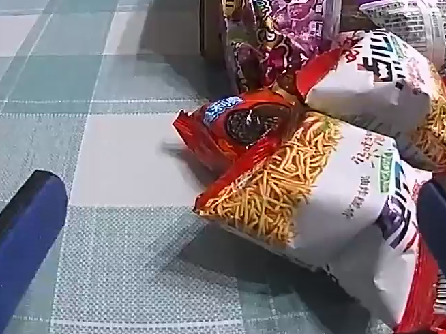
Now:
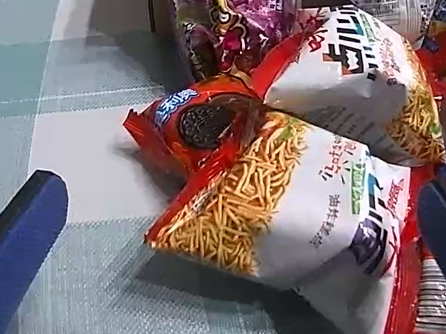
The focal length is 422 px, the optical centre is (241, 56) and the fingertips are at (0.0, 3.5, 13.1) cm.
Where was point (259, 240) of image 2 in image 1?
[298, 211]
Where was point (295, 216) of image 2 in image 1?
[331, 191]
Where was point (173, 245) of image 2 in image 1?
[220, 213]
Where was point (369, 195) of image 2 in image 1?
[396, 178]
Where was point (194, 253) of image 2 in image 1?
[238, 221]
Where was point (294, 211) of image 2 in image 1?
[330, 188]
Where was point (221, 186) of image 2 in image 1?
[265, 165]
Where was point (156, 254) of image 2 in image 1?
[200, 229]
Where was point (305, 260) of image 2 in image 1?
[337, 232]
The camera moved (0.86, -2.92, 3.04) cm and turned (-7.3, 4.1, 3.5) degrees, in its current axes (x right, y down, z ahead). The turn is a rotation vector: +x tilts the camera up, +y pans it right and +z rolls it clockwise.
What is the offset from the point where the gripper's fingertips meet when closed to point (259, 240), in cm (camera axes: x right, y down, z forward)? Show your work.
Same point in image 1: (298, 211)
Lens distortion: large, but it has little effect on this depth
Corrected for the turn = (298, 211) rotated by (7.3, -4.1, -3.5) degrees = (273, 149)
Disparity in y = 149 − 240 = -91 px
Pixels from centre = 149 − 56 = 93 px
Depth = (focal length × move down − pixels from centre × move ahead) ÷ disparity = (422 × (-2.92) − 93 × 3.04) ÷ (-91) = (-1232.24 − 282.72) ÷ (-91) = -1514.96 ÷ (-91) = 16.6 cm
Right of the camera ≈ 0.7 cm
Down from the camera ≈ 7.8 cm
Offset = (right, down, depth) − fingertips = (0.7, 7.8, 16.6) − (0.0, 3.5, 13.1) = (0.7, 4.3, 3.5) cm
If I closed now, would that point be between the fingertips? no
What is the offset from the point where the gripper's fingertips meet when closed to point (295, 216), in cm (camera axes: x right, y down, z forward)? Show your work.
Same point in image 1: (331, 191)
Lens distortion: large, but it has little effect on this depth
Corrected for the turn = (331, 191) rotated by (7.3, -4.1, -3.5) degrees = (304, 128)
Disparity in y = 128 − 216 = -88 px
Pixels from centre = 128 − 56 = 72 px
Depth = (focal length × move down − pixels from centre × move ahead) ÷ disparity = (422 × (-2.92) − 72 × 3.04) ÷ (-88) = (-1232.24 − 218.88) ÷ (-88) = -1451.12 ÷ (-88) = 16.5 cm
Right of the camera ≈ 2.2 cm
Down from the camera ≈ 6.6 cm
Offset = (right, down, depth) − fingertips = (2.2, 6.6, 16.5) − (0.0, 3.5, 13.1) = (2.2, 3.1, 3.4) cm
If I closed now, would that point be between the fingertips? no
